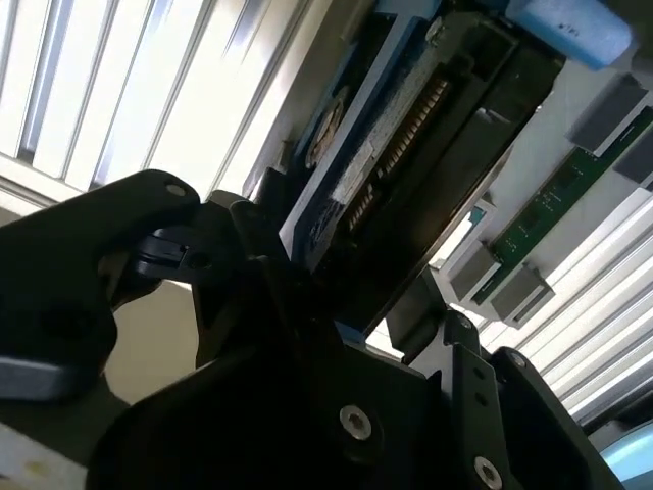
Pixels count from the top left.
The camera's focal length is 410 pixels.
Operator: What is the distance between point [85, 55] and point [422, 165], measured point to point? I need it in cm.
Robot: 20.7 centimetres
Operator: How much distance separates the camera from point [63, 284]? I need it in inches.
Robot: 2.6 inches
